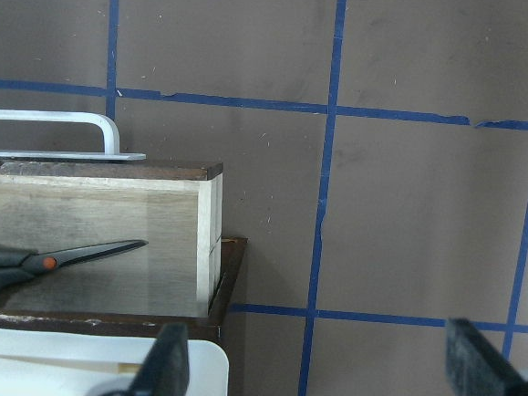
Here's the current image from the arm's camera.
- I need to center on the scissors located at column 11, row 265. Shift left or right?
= left
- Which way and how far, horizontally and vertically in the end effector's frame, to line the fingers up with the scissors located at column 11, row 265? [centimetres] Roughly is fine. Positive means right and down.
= (-24, 4)
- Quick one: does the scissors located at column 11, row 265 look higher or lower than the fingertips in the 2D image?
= higher
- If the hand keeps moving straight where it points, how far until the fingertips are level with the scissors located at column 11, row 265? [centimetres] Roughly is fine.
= 19
